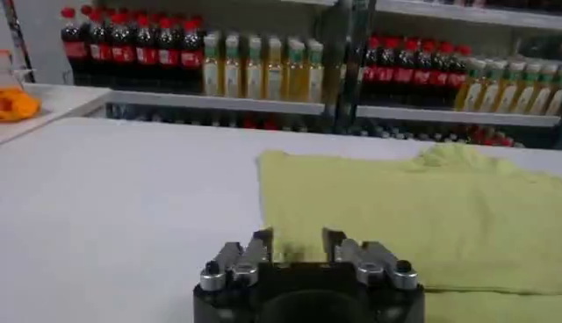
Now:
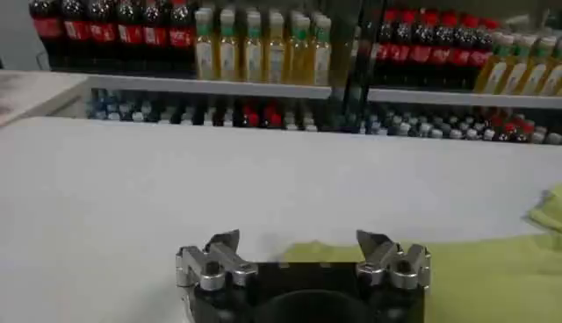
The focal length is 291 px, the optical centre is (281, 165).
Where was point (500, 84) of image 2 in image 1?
[477, 103]
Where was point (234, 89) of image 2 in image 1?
[237, 105]
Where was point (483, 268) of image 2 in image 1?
[426, 222]
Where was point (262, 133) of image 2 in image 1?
[261, 133]
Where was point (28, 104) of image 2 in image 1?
[65, 109]
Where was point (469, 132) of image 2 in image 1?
hidden
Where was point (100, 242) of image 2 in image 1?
[136, 198]
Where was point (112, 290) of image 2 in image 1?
[149, 225]
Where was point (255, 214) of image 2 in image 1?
[253, 185]
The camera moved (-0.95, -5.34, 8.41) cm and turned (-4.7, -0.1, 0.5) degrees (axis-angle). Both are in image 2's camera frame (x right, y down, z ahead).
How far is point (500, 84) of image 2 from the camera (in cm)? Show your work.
Match in image 1: (477, 103)
Lens distortion: small
Without the rotation = (477, 103) rotated by (4.7, 0.1, -0.5) degrees = (481, 76)
Parallax in x = 481 - 500 = -19 px
Pixels from centre = 481 - 281 = 200 px
Depth = (focal length * move right - pixels from centre * move ahead) / parallax = (291 * (-0.95) - 200 * 8.41) / (-19) = (-276.45 - 1682) / (-19) = -1958.45 / (-19) = 103.1 cm
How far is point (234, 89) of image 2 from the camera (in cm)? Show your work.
Match in image 1: (237, 105)
Lens distortion: small
Without the rotation = (237, 105) rotated by (4.7, 0.1, -0.5) degrees = (236, 80)
Parallax in y = 80 - 89 = -9 px, too small to triangulate
Depth: about 90.5 cm
